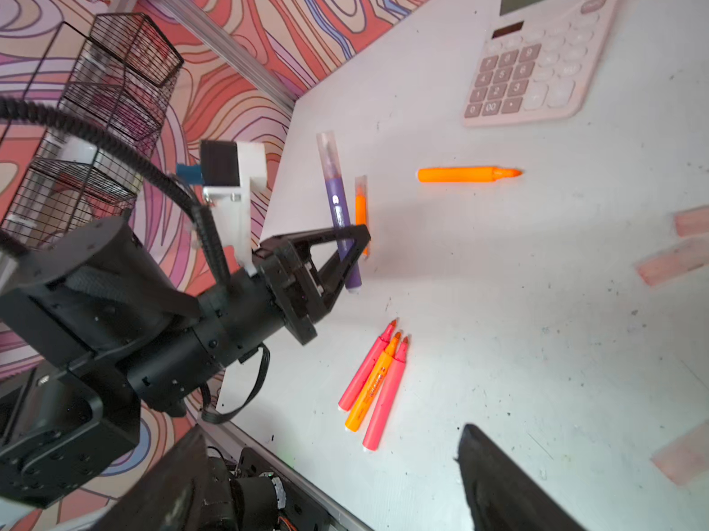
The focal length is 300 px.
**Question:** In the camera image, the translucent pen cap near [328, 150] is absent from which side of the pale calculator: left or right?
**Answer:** right

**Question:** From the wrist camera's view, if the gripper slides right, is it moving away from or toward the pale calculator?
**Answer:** toward

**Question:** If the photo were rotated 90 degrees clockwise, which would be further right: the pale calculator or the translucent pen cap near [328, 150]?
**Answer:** the pale calculator

